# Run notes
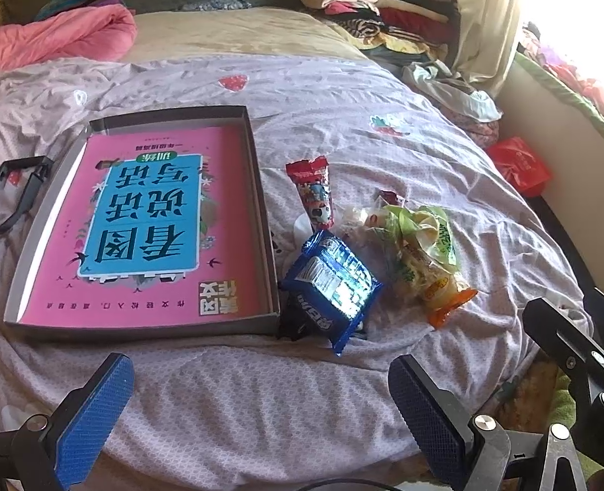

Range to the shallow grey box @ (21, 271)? 18.3 cm
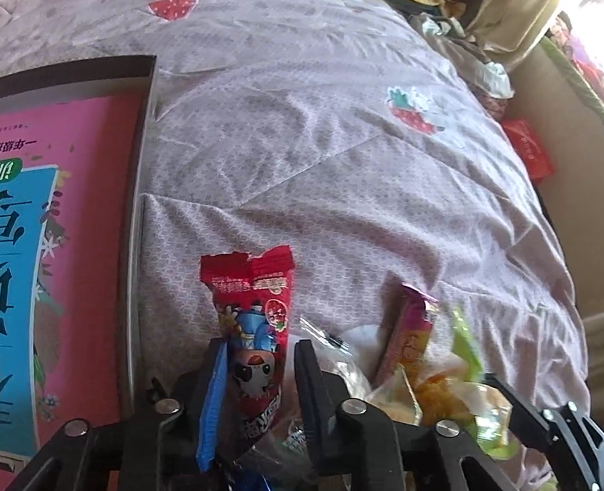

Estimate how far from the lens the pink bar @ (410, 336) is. 15.5 cm
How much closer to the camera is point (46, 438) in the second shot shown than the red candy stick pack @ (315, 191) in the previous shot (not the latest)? 17.6 cm
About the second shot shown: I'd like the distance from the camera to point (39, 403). 8.9 cm
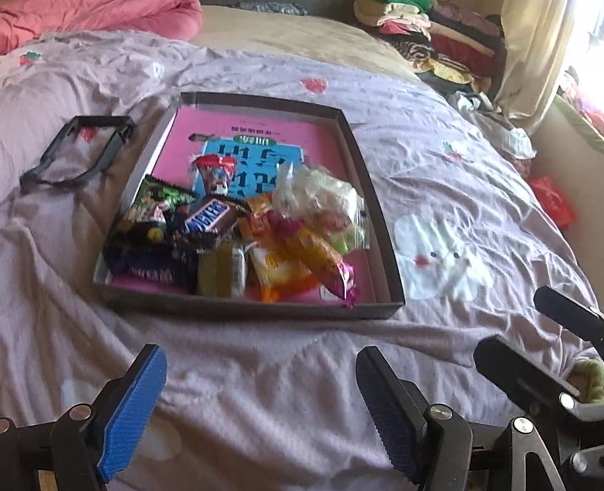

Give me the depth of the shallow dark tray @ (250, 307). 19.9 cm
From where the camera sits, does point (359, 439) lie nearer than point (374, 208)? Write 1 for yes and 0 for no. 1
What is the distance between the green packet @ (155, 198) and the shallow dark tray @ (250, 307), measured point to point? 10.5 cm
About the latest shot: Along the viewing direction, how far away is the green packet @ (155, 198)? 20.3 cm
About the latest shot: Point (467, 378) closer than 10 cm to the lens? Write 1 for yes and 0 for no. 0
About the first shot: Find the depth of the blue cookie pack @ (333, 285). 21.3 cm
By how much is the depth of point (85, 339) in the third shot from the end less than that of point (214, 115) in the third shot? 19.1 cm
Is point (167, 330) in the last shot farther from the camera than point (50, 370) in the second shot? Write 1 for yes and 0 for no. 1
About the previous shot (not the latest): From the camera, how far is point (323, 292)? 15.5 cm
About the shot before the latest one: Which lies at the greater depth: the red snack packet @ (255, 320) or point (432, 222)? Point (432, 222)
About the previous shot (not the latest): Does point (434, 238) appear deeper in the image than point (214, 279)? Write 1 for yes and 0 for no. 1
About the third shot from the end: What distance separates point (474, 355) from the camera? 24.7 cm
